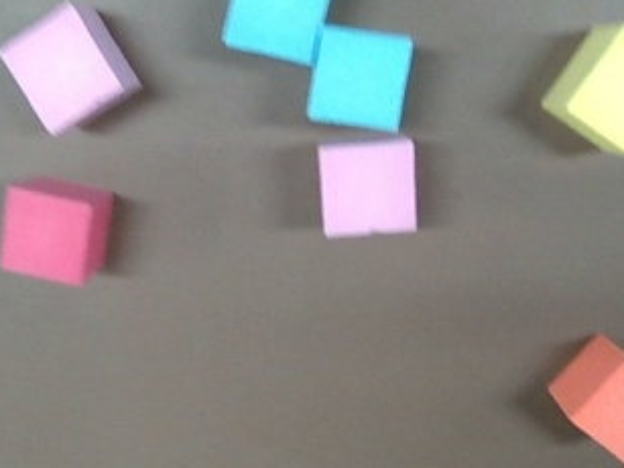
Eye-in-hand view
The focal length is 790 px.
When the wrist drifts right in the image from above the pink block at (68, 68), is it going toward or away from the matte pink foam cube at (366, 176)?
toward
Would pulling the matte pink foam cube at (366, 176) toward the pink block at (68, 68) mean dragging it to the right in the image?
no
